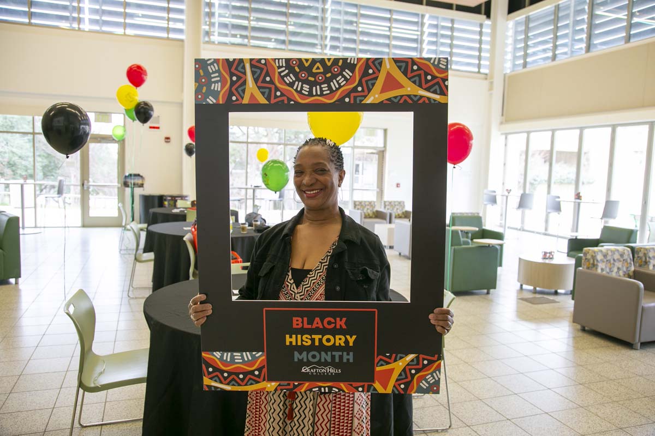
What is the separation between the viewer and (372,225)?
2184 mm

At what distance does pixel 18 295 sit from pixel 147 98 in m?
6.97

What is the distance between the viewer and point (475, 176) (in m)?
13.9

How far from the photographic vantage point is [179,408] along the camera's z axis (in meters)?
2.22

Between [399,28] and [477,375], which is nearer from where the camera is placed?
[477,375]

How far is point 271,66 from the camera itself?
3.81 feet

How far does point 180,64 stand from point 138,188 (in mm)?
3225

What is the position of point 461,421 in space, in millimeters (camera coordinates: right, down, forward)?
(851, 1294, 2941)

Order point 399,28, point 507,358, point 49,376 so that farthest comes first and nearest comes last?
point 399,28 → point 507,358 → point 49,376

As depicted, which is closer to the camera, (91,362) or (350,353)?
(350,353)

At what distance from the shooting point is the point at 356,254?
4.59ft

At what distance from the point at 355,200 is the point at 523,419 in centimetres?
207

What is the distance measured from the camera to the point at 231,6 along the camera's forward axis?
11.5m

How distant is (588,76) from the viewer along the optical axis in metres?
10.8

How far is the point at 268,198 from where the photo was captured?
2.68 m

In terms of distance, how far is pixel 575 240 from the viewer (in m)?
7.43

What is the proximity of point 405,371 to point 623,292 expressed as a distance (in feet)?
13.4

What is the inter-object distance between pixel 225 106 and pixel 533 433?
2.75m

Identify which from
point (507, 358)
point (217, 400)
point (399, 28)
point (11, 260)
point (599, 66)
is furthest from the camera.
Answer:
point (399, 28)

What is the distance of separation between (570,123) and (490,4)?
15.4 ft

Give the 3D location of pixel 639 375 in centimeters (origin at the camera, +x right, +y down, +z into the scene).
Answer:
(253, 128, 375)

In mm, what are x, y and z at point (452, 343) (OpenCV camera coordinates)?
(1178, 1178, 4359)

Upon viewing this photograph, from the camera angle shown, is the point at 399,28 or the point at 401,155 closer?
the point at 401,155
